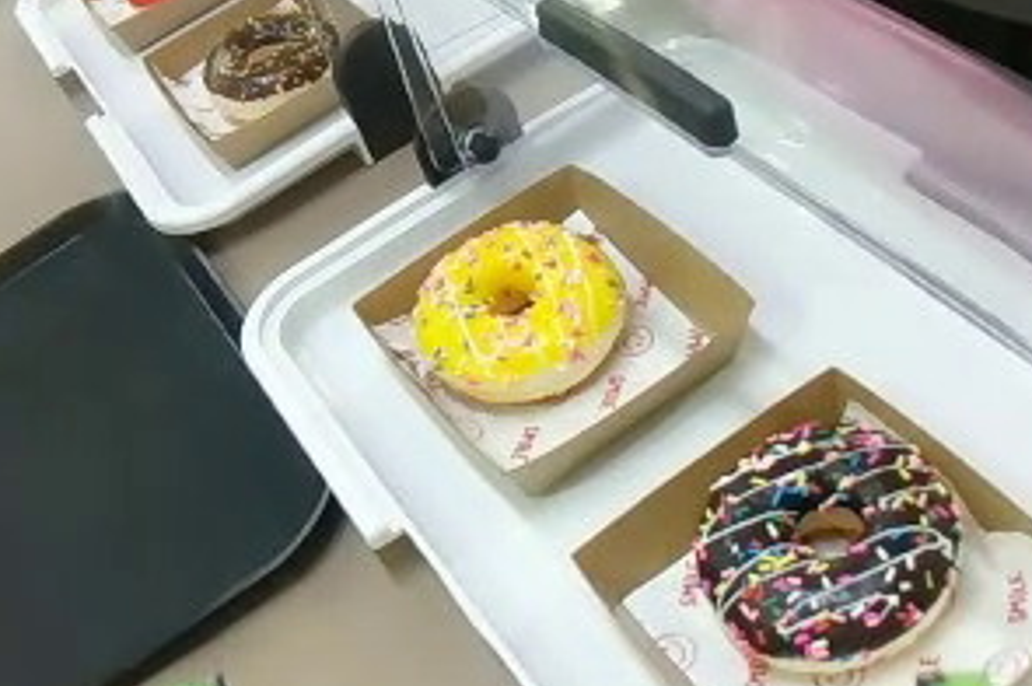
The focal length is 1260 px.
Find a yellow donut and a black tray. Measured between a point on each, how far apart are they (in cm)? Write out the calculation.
Yellow donut: at (519, 309), depth ≈ 56.2 cm
Black tray: at (61, 481), depth ≈ 60.6 cm
Gap across the image ≈ 24.8 cm
Depth gap = 60.6 - 56.2 = 4.4 cm
Total distance = √(gap across the image² + depth gap²) = √(24.8² + 4.4²) = 25.2 cm
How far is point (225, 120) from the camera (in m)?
0.761
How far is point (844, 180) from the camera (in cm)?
34.3
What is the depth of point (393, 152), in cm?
71.3
